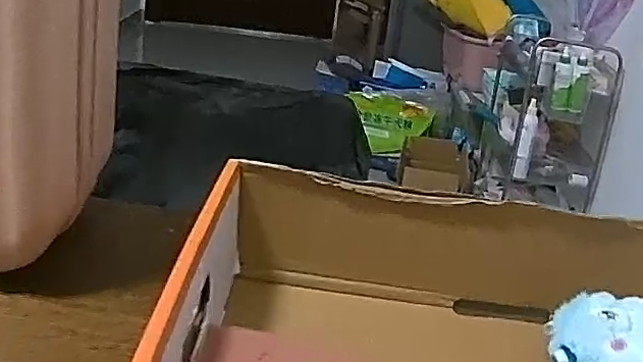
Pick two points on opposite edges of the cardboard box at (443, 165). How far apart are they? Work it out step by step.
Physical span ≈ 19.3 cm
Edge pixels: (400, 162), (468, 167)
Span in the image = sqrt((468 - 400)^2 + (167 - 162)^2) = 68 px
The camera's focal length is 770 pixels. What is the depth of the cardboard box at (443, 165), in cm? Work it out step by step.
Depth = focal length * physical span / span in the image = 770 * 19.3 / 68 = 218.5 cm
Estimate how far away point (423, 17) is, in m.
2.758
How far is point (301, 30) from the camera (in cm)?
465.4
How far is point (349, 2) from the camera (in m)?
4.271
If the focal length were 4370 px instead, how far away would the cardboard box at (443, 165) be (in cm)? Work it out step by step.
Depth = focal length * physical span / span in the image = 4370 * 19.3 / 68 = 1240.3 cm
